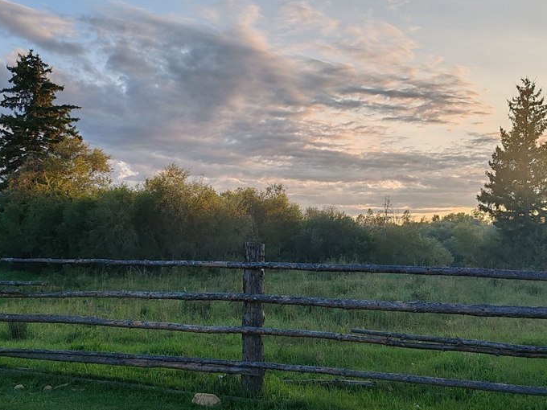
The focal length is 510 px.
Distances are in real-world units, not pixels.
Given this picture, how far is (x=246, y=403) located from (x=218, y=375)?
3.01 ft

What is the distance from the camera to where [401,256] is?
30977 millimetres

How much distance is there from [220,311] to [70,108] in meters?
28.5

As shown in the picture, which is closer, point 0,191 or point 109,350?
point 109,350

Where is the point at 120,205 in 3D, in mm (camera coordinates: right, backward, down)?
(-8100, -26946, 26)

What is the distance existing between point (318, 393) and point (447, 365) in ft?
8.56

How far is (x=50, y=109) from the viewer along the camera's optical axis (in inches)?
1370

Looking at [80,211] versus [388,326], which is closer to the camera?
[388,326]

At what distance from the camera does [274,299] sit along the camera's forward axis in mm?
5749

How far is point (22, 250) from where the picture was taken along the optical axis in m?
29.1

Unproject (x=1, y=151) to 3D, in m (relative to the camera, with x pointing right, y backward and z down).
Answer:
(-18.44, -34.68, -3.62)

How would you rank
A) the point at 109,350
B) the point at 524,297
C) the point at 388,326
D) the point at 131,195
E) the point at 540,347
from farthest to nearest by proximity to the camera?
the point at 131,195
the point at 524,297
the point at 388,326
the point at 109,350
the point at 540,347

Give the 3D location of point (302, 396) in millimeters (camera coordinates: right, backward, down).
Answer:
(327, -5625, 2138)

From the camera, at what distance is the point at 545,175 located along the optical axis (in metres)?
35.4

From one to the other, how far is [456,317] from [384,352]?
3.74 meters

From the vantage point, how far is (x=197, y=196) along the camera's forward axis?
2779 centimetres

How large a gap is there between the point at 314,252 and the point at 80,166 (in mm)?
16191

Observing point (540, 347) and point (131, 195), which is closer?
point (540, 347)

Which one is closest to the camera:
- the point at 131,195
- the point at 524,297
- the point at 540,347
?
the point at 540,347

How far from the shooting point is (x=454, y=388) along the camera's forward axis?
6234mm

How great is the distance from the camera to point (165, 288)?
17.4 m

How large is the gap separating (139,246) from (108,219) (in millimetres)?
2163

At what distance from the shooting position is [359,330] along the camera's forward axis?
7243mm
